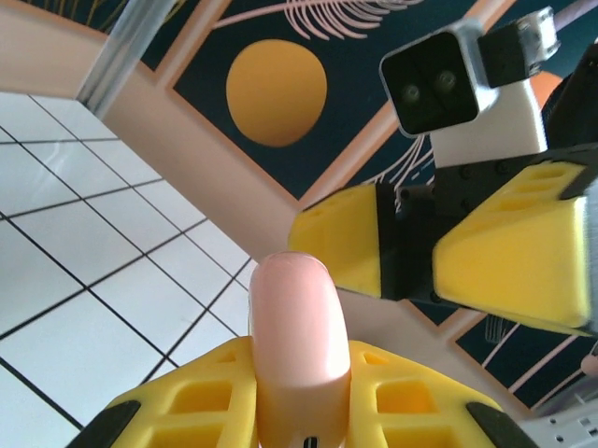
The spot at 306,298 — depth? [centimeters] about 7.6 cm
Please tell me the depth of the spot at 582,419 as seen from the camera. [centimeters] about 35.7 cm
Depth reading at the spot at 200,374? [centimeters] about 7.3 cm
